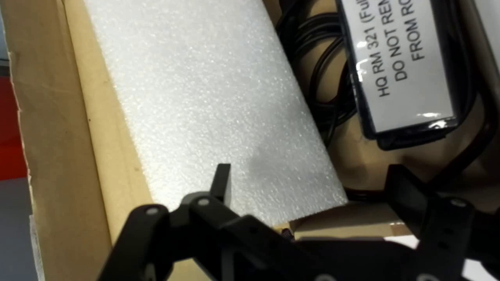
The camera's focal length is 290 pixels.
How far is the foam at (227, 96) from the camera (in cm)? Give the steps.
Physical size ≈ 11.1 cm
Opposite edges: (130, 131), (292, 74)
Apparent size = √((292 − 130)² + (131 − 74)²) = 172 px
Distance = focal length × physical size ÷ apparent size = 290 × 11.1 ÷ 172 = 18.7 cm
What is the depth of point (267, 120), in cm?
17.6
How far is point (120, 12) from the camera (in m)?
0.198
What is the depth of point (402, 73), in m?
0.146
